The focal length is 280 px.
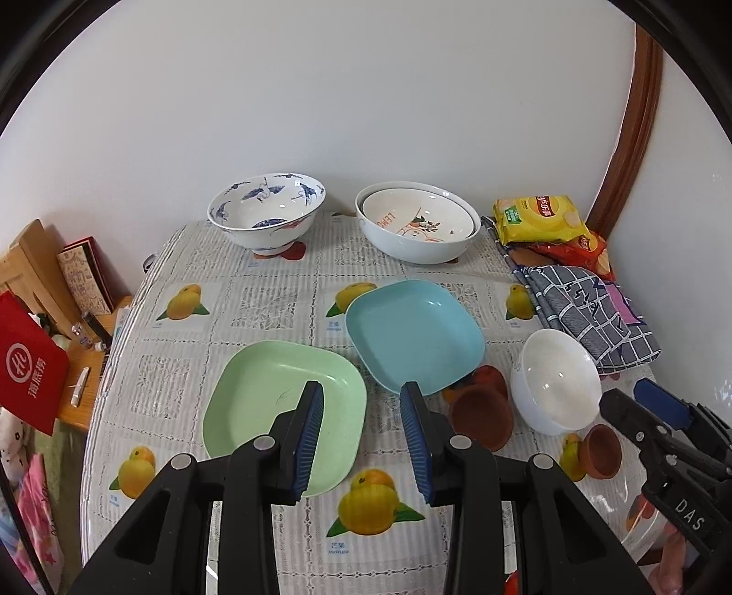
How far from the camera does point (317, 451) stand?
0.777ft

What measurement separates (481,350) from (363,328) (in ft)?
0.449

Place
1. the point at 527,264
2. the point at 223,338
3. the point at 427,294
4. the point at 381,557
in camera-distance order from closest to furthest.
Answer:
the point at 381,557 < the point at 223,338 < the point at 427,294 < the point at 527,264

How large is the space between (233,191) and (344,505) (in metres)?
0.468

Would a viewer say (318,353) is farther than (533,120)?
No

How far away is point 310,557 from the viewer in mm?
176

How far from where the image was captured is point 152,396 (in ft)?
0.834

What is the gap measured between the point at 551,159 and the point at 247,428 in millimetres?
707

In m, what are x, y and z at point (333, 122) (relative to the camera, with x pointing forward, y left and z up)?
(0.386, 0.046, 0.327)

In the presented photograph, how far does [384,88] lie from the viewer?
1.127 ft

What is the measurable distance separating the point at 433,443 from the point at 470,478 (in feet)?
0.060

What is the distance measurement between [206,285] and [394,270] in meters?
0.278

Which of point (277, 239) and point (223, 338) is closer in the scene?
point (223, 338)

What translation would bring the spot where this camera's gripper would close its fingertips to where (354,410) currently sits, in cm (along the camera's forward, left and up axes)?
(11.9, 0.6, -4.9)

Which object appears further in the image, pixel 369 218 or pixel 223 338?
pixel 369 218

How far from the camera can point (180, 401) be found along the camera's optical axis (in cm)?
25.7

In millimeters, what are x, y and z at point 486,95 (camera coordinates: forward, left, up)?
(343, -222, 395)

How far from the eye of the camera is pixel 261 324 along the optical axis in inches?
12.96

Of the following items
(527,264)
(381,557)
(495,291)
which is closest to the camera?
(381,557)

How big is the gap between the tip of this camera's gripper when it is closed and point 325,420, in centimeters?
14.5

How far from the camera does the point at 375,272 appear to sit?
40.1 centimetres

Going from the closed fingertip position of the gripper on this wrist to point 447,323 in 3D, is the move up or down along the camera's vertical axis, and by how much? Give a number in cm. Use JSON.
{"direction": "up", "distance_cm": 2.8}

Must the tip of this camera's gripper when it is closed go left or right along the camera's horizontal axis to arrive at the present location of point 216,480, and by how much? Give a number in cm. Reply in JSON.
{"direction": "left", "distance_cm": 4.1}

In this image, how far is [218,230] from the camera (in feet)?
1.481

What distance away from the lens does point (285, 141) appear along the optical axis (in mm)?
401

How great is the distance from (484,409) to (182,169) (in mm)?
611

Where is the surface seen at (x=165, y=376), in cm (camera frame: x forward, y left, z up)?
(27.2, 23.3, -6.9)
